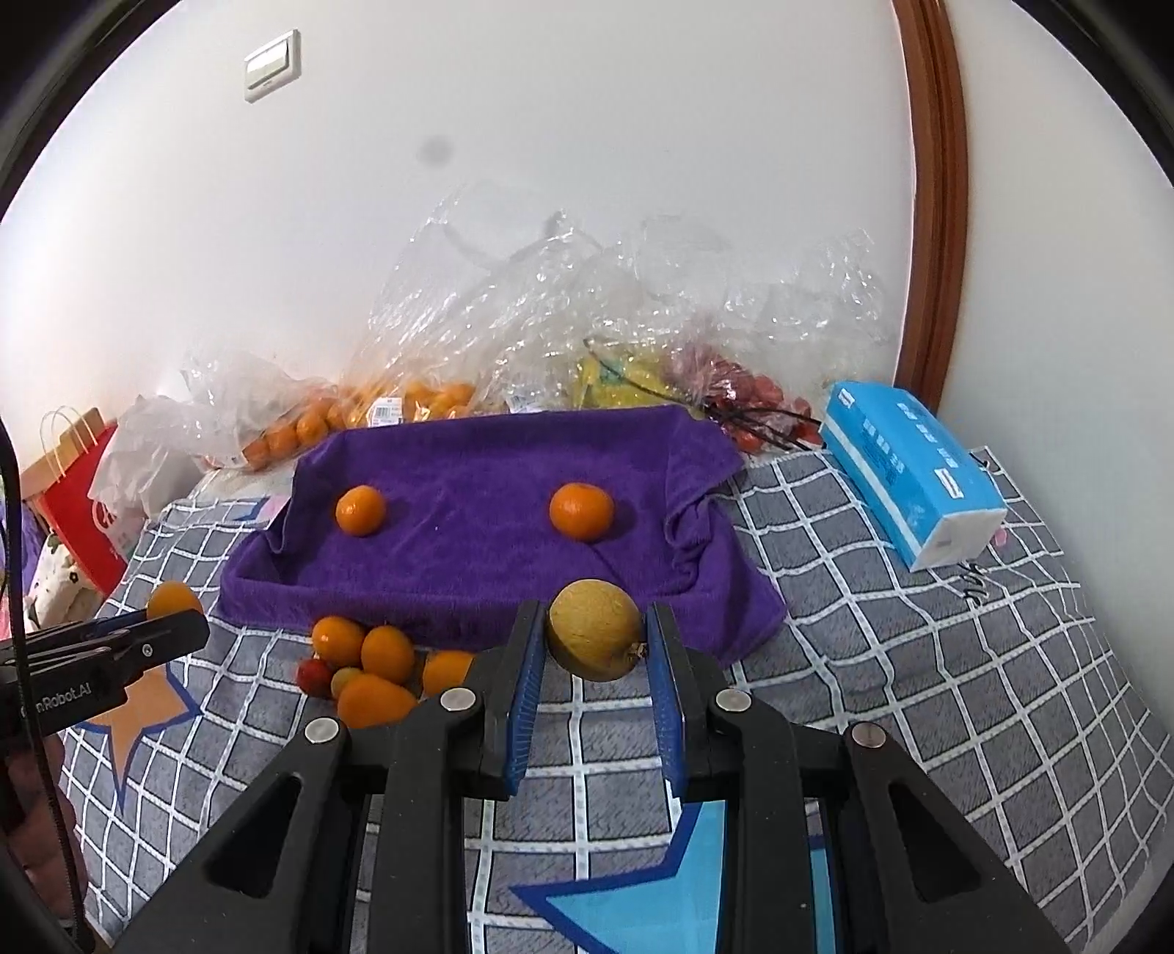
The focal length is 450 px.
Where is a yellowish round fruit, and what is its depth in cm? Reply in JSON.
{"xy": [593, 621], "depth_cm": 11.0}
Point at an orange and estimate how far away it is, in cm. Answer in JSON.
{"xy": [580, 508], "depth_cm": 28.9}
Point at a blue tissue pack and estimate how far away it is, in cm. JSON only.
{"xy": [935, 501], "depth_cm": 22.2}
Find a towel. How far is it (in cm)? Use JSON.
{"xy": [467, 544], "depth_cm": 31.1}
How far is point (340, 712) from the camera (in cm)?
17.9
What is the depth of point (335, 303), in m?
0.457
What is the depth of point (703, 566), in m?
0.250
